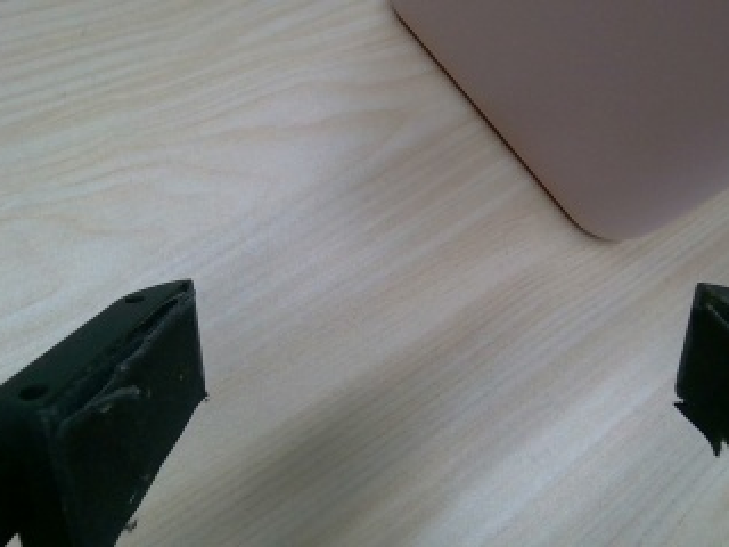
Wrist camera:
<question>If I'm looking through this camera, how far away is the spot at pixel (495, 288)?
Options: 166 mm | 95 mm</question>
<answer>166 mm</answer>
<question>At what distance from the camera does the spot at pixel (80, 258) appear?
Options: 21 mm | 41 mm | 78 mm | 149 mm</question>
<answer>149 mm</answer>
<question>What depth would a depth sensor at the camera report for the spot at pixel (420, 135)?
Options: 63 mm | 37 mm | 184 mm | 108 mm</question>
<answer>184 mm</answer>
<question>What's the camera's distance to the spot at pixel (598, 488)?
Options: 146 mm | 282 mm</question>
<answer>146 mm</answer>
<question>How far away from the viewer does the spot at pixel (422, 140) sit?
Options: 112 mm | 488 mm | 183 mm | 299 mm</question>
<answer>183 mm</answer>
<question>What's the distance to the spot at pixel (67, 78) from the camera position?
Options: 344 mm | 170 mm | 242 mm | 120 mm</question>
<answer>170 mm</answer>
